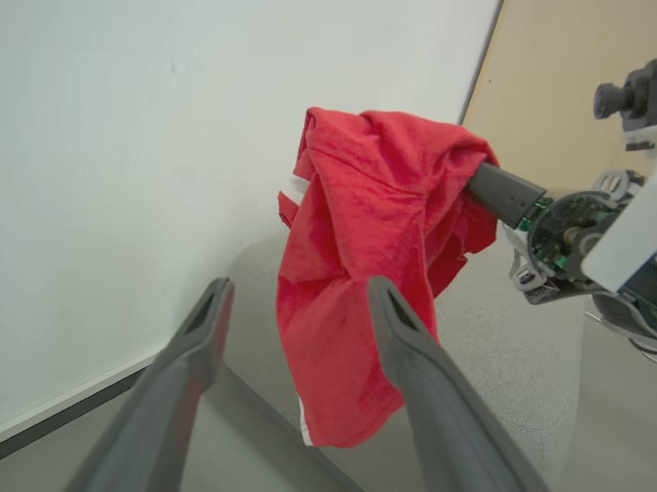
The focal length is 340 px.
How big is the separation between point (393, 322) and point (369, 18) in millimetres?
945

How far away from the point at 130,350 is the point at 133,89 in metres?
0.473

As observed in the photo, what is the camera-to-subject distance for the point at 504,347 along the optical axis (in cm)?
46.4

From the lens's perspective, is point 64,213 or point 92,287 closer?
point 64,213

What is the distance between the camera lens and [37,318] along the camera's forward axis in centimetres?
44.2

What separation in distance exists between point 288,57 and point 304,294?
60.0 cm

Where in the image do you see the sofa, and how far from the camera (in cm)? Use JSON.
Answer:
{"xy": [490, 355], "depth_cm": 44.7}

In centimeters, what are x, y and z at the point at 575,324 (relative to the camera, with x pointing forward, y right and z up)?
(58.6, 41.5, -13.2)

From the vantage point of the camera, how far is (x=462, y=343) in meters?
0.456

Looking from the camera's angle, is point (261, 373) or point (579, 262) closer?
point (579, 262)

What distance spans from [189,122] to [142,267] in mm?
267

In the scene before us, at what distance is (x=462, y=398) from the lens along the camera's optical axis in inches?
2.62

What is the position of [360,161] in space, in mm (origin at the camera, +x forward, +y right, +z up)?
(190, 17, 47)

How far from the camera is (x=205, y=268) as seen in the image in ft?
2.274

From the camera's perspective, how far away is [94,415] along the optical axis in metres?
0.565

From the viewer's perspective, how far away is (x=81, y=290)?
1.589 ft

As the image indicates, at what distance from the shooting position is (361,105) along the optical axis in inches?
37.16

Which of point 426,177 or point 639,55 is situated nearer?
point 426,177
